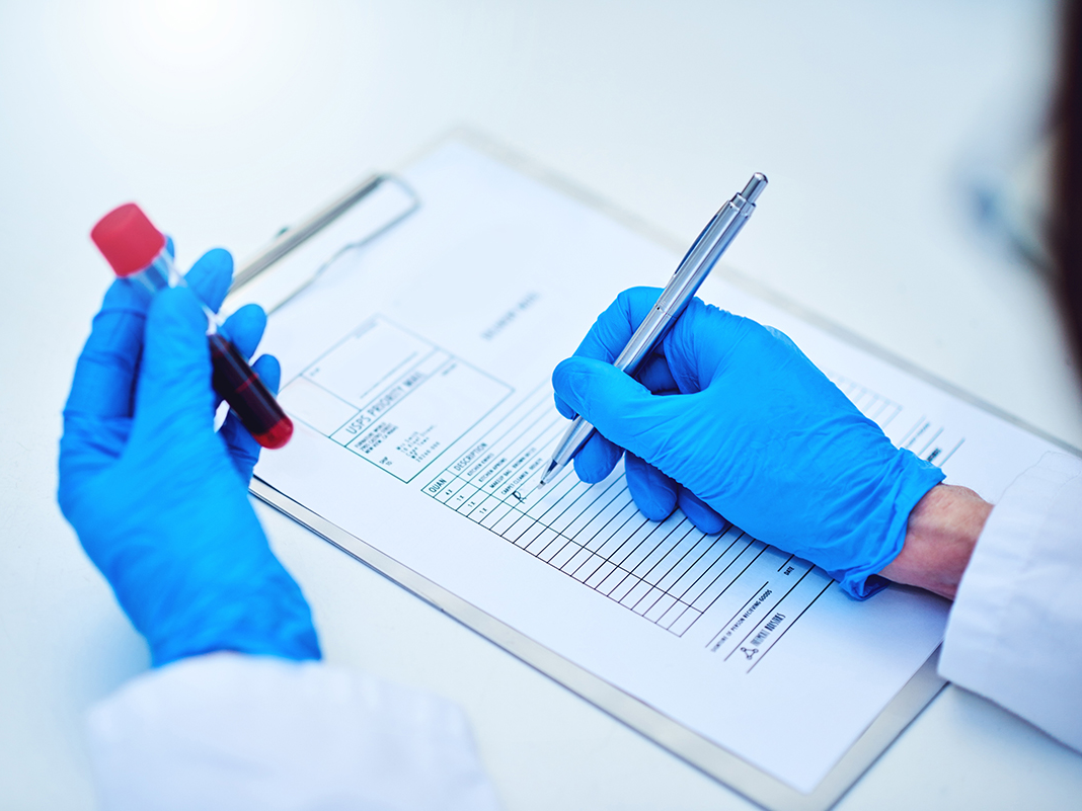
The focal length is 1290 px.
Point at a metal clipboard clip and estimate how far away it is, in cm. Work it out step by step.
Pixel: (322, 242)
Edge pixels: (225, 307), (407, 183)
Size in pixels = √((407 − 225)² + (307 − 183)²) = 220 px
Real size ≈ 9.6 cm
Distance from the camera = focal length × real size / size in pixels = 1290 × 9.6 / 220 = 56.3 cm
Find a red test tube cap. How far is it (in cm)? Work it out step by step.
Pixel: (128, 239)
Edge pixels: (104, 217), (151, 262)
Size in pixels = √((151 − 104)² + (262 − 217)²) = 65 px
Real size ≈ 2.0 cm
Distance from the camera = focal length × real size / size in pixels = 1290 × 2.0 / 65 = 39.7 cm
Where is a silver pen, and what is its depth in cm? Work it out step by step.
Pixel: (669, 304)
Edge pixels: (540, 486), (761, 175)
Size in pixels = √((761 − 540)² + (486 − 175)²) = 382 px
Real size ≈ 13.1 cm
Distance from the camera = focal length × real size / size in pixels = 1290 × 13.1 / 382 = 44.2 cm
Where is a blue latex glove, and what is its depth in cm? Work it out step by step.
Pixel: (175, 476)
Edge pixels: (132, 282), (215, 647)
Size in pixels = √((215 − 132)² + (647 − 282)²) = 374 px
Real size ≈ 11.5 cm
Distance from the camera = focal length × real size / size in pixels = 1290 × 11.5 / 374 = 39.7 cm
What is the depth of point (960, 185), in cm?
60.5
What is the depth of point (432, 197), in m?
0.58
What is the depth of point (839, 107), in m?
0.64
